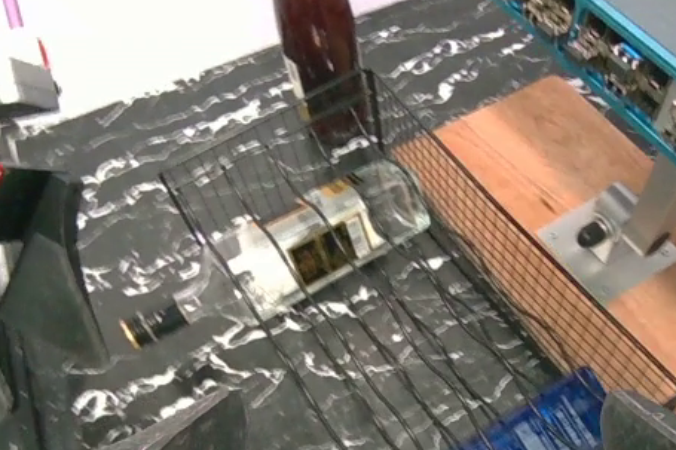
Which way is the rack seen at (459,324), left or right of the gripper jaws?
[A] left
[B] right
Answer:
[B] right
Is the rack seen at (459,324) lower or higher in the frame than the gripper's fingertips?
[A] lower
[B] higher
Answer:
[B] higher
